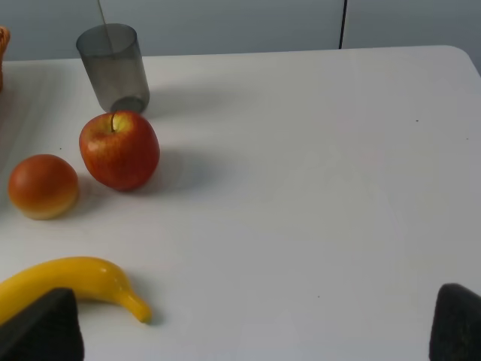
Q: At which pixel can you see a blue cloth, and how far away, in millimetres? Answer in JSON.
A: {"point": null, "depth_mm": null}
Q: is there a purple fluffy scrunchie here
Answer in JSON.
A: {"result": false}
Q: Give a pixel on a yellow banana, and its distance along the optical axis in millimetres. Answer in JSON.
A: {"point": [71, 282], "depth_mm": 376}
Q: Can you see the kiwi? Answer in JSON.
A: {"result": false}
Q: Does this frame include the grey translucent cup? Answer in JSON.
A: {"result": true}
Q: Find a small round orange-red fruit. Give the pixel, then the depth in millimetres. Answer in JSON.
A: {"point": [42, 186], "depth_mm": 431}
